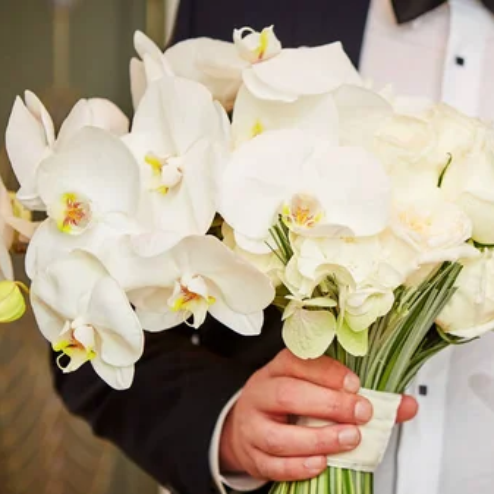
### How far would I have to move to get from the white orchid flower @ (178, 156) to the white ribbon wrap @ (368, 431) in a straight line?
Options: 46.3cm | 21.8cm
21.8cm

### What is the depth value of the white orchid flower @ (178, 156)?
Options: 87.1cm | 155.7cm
87.1cm

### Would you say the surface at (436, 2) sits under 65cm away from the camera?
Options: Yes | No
No

